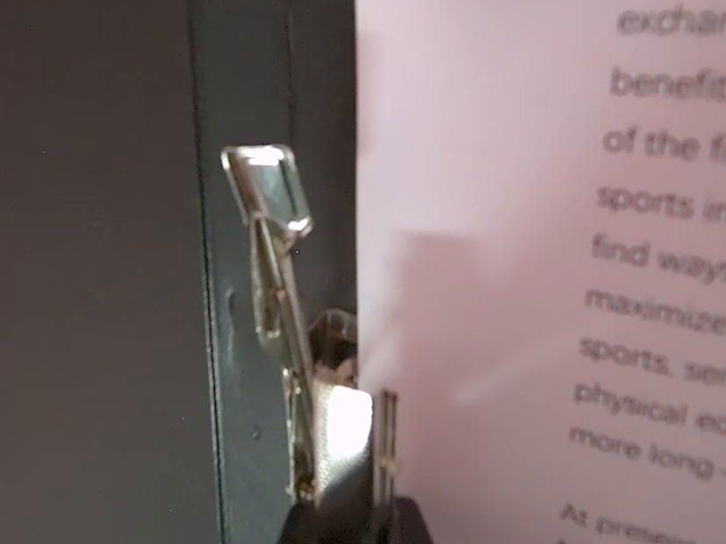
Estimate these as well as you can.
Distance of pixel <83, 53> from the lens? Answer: ~11.5 centimetres.
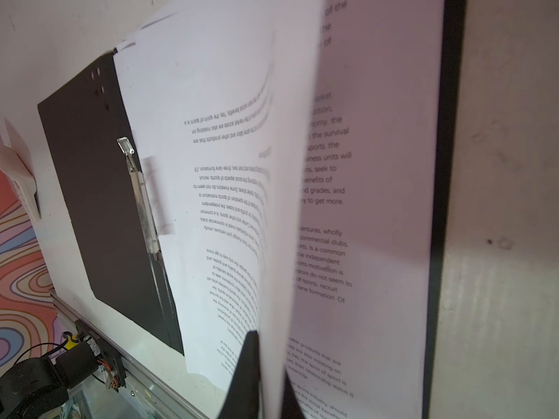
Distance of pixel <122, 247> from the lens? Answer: ~28.4 centimetres.
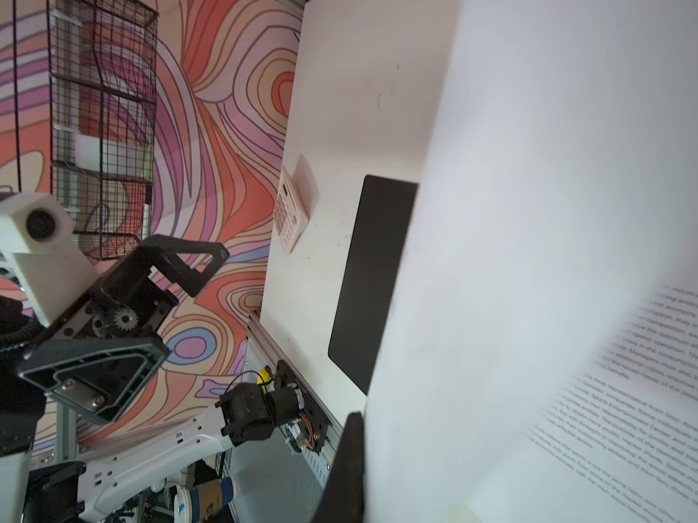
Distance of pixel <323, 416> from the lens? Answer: ~53.4 centimetres.
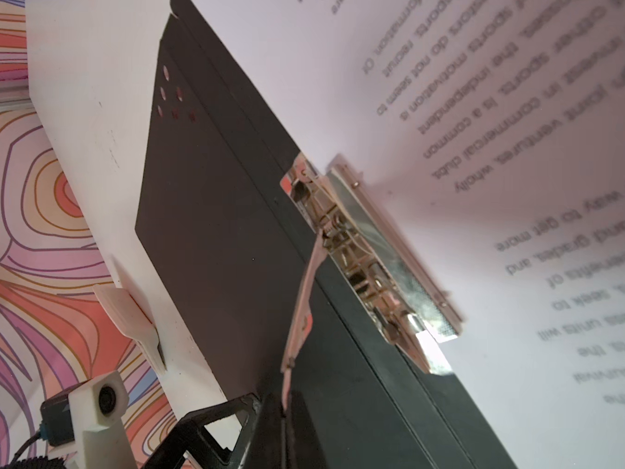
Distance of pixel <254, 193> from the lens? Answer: ~16.5 centimetres.
